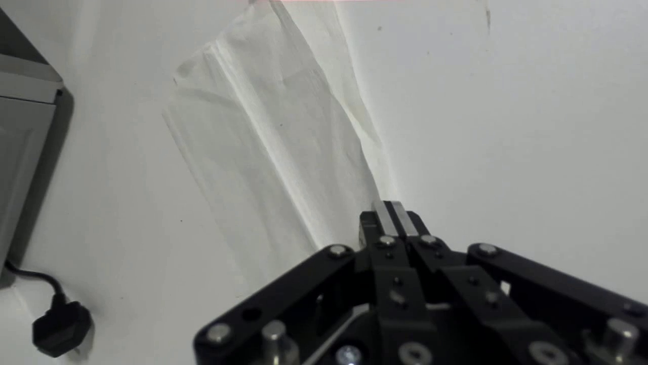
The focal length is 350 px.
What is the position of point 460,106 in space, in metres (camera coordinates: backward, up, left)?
(-0.192, 0.042, -0.079)

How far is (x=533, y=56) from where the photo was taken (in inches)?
6.93

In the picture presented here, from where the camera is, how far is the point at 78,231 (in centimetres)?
38.1

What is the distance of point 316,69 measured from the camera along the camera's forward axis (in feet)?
0.767

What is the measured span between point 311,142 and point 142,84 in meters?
0.188

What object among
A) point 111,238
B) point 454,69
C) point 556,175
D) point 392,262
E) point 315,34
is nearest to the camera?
point 392,262

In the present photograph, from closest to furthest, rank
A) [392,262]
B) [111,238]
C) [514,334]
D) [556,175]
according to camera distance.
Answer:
[514,334]
[392,262]
[556,175]
[111,238]

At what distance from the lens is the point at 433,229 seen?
0.201 meters

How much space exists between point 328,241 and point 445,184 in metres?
0.085

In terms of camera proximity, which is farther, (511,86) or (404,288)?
(511,86)

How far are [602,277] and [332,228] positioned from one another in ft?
0.473

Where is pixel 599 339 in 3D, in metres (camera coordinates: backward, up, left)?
(-0.090, -0.041, -0.073)

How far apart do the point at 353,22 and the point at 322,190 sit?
0.365 feet

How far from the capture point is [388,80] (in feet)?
0.690

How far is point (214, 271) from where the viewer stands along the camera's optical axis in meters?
0.287

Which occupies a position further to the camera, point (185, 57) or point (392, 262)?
point (185, 57)

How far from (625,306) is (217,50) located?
11.00 inches

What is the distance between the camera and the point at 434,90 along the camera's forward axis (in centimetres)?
19.8

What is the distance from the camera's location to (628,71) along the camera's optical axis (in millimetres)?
159

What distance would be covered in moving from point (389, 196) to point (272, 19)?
149 mm

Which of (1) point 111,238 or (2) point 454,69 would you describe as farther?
(1) point 111,238

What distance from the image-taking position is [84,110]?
0.366m

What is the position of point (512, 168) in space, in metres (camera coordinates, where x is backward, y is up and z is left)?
(-0.182, 0.007, -0.102)
